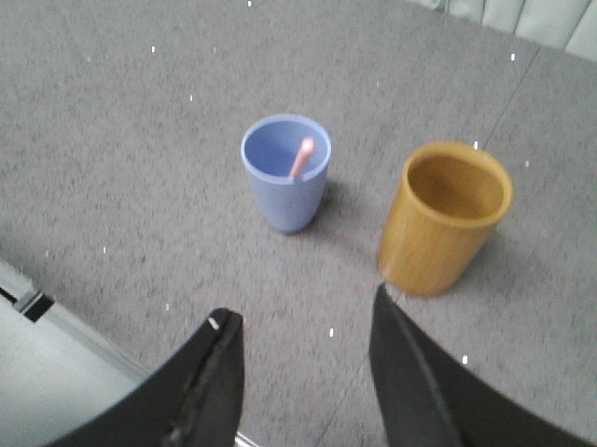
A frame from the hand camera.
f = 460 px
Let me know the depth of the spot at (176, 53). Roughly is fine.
It's roughly 63cm from the lens.
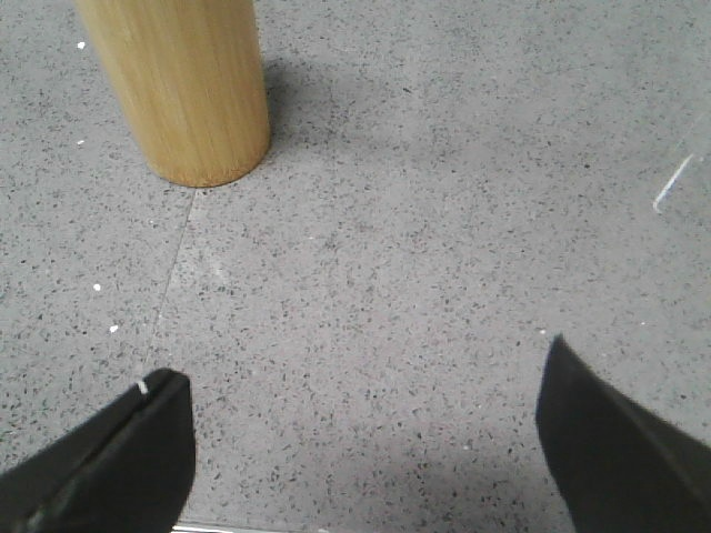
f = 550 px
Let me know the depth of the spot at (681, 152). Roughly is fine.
It's roughly 35cm from the lens.
